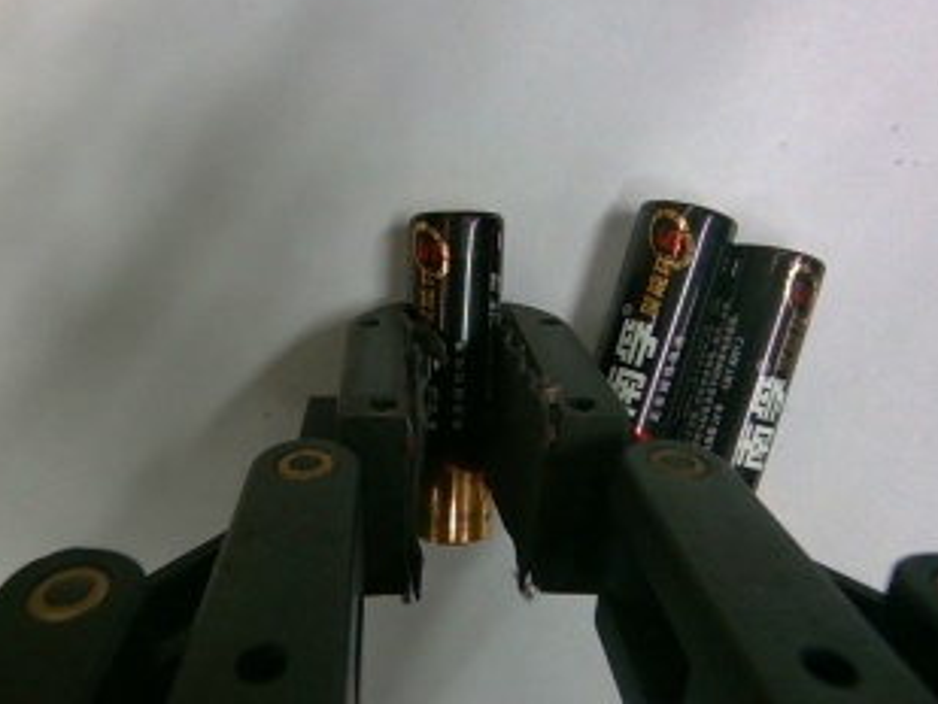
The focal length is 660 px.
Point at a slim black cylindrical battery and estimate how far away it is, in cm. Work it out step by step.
Pixel: (684, 235)
Endpoints: (612, 304), (693, 330)
Span in pixels = sqrt((693 - 612)**2 + (330 - 304)**2) = 85 px
Physical span ~ 1.2 cm
Distance = focal length * physical span / span in pixels = 660 * 1.2 / 85 = 9.3 cm
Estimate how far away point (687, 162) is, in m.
0.105
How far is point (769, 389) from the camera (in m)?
0.094
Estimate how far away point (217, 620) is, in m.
0.051
